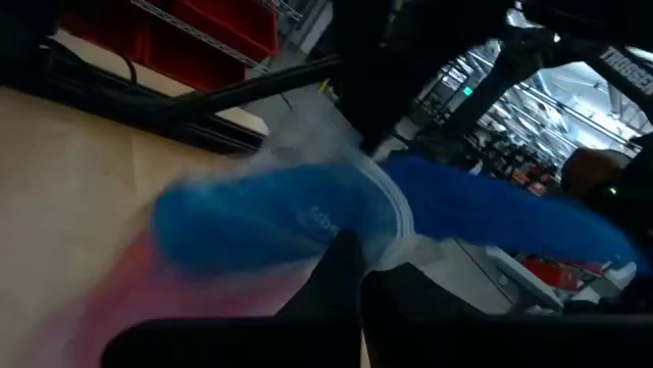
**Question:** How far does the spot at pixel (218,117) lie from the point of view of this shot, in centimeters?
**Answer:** Close to 46.1 cm.

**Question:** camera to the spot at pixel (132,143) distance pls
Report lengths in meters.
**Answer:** 0.344 m from the camera.

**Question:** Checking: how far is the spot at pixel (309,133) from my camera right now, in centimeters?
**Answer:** Estimated at 13.1 cm.

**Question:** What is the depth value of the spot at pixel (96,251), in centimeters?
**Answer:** 23.4 cm or so.

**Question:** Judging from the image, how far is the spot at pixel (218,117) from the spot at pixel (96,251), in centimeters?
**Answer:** That's roughly 26.9 cm.

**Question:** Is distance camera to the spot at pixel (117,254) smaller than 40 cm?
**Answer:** Yes.

